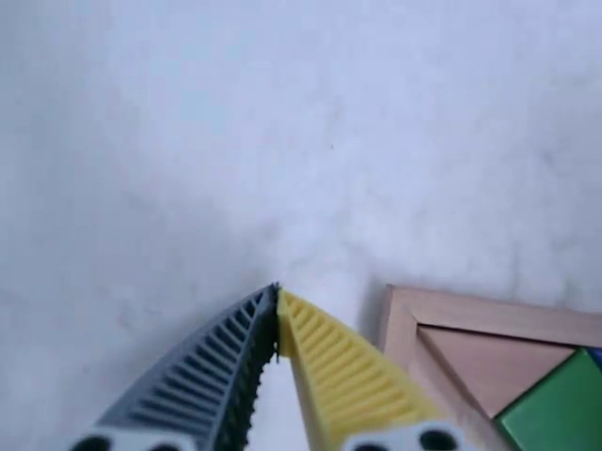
Which is further off, the spot at pixel (541, 296) or the spot at pixel (160, 403)?
A: the spot at pixel (160, 403)
B: the spot at pixel (541, 296)
B
How far off is the spot at pixel (576, 133) from whoever took this picture?
A: 5.0 inches
B: 2.7 inches
C: 9.4 inches
D: 17.4 inches
A
Distance of the spot at pixel (191, 232) relative to the spot at pixel (160, 403)?
A: 5.9 inches
B: 3.4 inches
C: 10.3 inches
D: 1.9 inches
D
Give the depth of the spot at pixel (65, 112) relative to the camera.
A: 8.4 inches
B: 4.7 inches
B
Where along the depth axis is the spot at pixel (276, 35), counting from the camera?
A: 4.8 inches
B: 8.8 inches
A
From where this photo was taken, how far away is the spot at pixel (191, 232)?
A: 4.8 inches
B: 8.4 inches
A
Please report the distance between the lens and the spot at pixel (40, 52).
A: 2.2 inches
B: 4.7 inches
B
